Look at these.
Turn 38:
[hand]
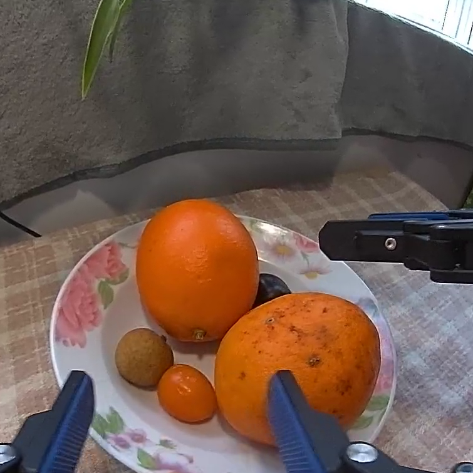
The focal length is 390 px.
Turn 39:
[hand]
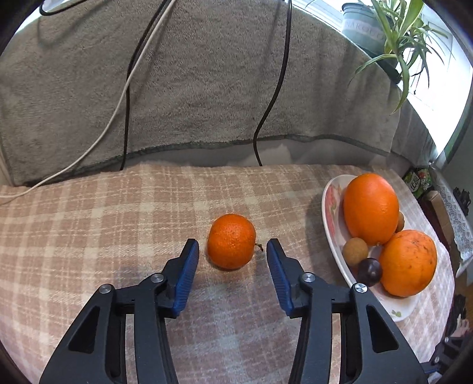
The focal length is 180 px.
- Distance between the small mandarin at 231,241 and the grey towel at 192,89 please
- 5.4 inches
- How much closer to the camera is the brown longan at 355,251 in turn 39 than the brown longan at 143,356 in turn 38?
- 2.0 inches
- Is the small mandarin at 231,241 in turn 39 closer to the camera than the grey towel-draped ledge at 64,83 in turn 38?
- yes
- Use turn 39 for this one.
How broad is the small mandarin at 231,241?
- 1.3 inches
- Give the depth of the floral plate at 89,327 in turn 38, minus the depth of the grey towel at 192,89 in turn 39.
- 1.7 inches
